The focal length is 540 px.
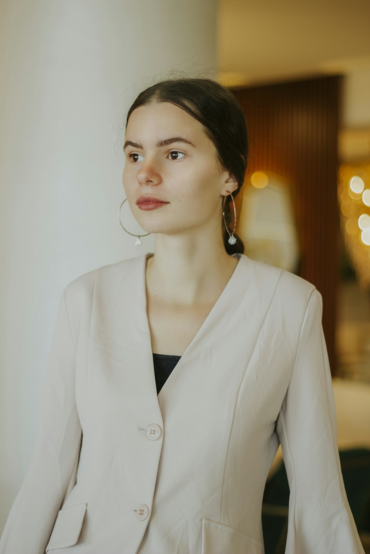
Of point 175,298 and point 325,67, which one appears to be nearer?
point 175,298

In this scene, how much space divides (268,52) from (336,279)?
2515 millimetres

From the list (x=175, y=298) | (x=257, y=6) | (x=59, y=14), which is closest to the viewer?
(x=175, y=298)

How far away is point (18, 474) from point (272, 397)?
3.17 feet

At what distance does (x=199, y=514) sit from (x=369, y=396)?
3178 millimetres

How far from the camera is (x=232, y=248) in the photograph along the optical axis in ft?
5.43

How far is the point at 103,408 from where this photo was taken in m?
1.34

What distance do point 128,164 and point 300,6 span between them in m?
3.27

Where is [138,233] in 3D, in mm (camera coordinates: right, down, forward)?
(-164, -156, 1911)

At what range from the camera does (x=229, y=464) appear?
1299 mm

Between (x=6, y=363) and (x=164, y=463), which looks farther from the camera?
(x=6, y=363)

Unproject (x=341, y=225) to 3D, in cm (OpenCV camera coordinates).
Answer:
(192, -64, 658)

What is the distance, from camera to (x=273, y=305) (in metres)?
1.42

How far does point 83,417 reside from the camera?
139cm

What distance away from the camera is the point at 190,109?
138 centimetres

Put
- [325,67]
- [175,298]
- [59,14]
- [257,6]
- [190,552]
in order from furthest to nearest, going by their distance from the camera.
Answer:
[325,67], [257,6], [59,14], [175,298], [190,552]

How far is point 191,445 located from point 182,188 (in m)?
0.63

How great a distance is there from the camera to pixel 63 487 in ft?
4.71

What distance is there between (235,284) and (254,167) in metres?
4.91

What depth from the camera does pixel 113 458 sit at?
51.8 inches

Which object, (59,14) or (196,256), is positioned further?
(59,14)

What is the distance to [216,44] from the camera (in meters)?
2.12

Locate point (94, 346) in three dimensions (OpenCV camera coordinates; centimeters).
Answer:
(-24, 18, 140)
